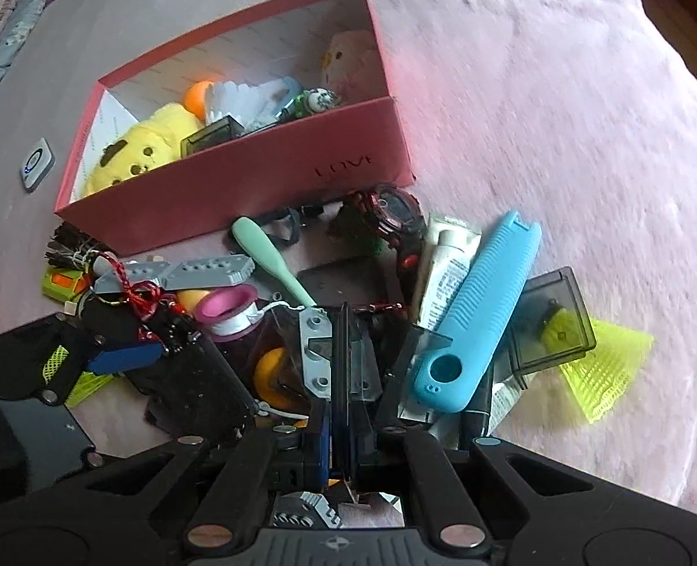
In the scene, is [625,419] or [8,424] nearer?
[8,424]

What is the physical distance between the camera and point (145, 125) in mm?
322

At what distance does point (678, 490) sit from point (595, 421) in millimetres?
82

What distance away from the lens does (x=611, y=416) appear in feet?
0.730

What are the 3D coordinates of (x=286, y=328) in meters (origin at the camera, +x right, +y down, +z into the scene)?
(-0.037, 0.027, 0.256)

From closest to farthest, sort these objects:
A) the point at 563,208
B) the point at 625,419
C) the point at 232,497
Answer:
the point at 232,497 → the point at 625,419 → the point at 563,208

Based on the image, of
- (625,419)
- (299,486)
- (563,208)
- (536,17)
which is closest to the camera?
(299,486)

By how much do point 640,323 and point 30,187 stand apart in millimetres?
694

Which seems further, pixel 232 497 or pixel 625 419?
pixel 625 419

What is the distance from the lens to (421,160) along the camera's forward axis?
0.322 meters

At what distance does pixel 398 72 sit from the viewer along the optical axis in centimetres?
36.0

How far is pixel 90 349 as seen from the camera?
20.2 centimetres

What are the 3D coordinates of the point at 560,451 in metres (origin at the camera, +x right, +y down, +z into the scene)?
(0.130, 0.101, 0.226)

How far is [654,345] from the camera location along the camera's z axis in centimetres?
22.7

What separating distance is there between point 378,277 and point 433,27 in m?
0.272

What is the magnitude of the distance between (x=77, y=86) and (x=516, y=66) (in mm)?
644

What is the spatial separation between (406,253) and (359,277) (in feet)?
0.158

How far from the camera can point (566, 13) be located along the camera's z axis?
0.343m

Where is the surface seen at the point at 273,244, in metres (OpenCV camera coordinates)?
(-0.056, -0.029, 0.319)

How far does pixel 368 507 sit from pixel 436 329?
11.8cm

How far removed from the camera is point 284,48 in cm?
36.0

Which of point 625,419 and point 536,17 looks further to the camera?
point 536,17

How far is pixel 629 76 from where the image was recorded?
0.299m
